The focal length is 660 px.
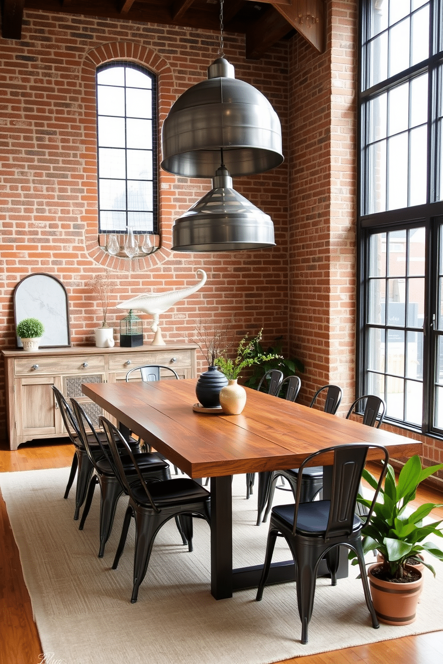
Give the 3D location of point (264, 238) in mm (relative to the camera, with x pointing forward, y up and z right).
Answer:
(3146, 445, 205)

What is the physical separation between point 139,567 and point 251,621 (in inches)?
23.1

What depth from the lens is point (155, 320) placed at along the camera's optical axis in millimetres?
6668

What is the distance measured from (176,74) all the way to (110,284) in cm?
224

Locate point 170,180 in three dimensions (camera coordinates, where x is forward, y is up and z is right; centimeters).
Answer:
(677, 155, -52)

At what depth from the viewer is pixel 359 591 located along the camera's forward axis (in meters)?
3.18

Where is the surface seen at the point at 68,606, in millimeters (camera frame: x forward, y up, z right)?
(3051, -1265, -705)

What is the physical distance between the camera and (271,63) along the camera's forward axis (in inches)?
278

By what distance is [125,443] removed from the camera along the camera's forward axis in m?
3.06

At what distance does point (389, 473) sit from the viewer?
119 inches

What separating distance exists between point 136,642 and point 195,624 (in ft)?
0.92

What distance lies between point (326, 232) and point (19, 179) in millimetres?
2941

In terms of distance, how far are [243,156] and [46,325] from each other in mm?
3494

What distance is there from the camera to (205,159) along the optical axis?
11.7 ft

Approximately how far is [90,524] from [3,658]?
1.52 meters

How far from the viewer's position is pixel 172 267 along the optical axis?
6.86 meters

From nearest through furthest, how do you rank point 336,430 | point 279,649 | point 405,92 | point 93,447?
point 279,649
point 336,430
point 93,447
point 405,92

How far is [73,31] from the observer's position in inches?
251

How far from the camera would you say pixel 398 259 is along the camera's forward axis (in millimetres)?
5441

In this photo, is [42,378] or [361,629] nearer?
[361,629]

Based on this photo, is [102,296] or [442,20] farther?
[102,296]

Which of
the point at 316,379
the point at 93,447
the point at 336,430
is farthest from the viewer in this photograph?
the point at 316,379

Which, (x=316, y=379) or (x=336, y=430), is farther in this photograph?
(x=316, y=379)
